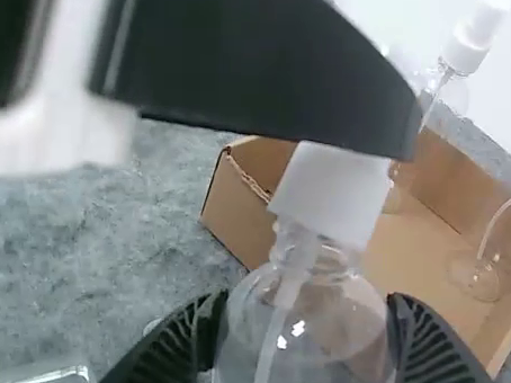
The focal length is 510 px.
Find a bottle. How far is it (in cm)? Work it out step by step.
Pixel: (304, 371)
Edges: (227, 302), (386, 314)
Size in pixels = sqrt((386 - 227)^2 + (314 - 302)^2) = 159 px
Actual size ≈ 4.0 cm
Distance = focal length * actual size / size in pixels = 510 * 4.0 / 159 = 12.8 cm
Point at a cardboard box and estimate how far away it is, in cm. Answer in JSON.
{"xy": [439, 219], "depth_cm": 36.9}
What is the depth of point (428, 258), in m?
0.337
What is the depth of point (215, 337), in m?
0.124
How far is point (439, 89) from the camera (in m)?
0.294
